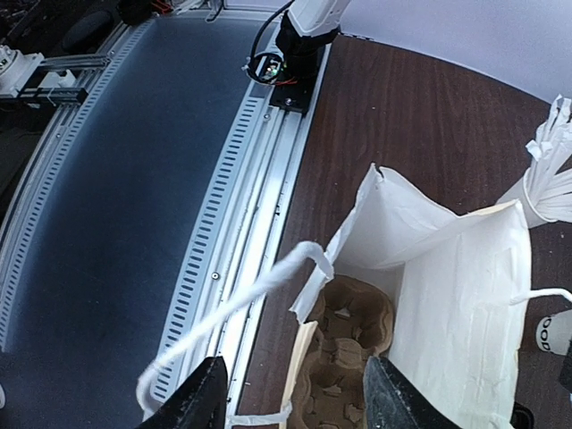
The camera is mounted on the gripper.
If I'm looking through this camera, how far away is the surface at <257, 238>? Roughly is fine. From the lens, the surface at <257, 238> is about 43 cm away.
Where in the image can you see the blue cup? I'd need a view that shows the blue cup, and this one doesn't.
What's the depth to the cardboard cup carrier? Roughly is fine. The distance between the lens and the cardboard cup carrier is 29 cm.
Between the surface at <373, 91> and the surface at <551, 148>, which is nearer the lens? Weighing the surface at <551, 148> against the surface at <373, 91> for camera distance, the nearer is the surface at <551, 148>.
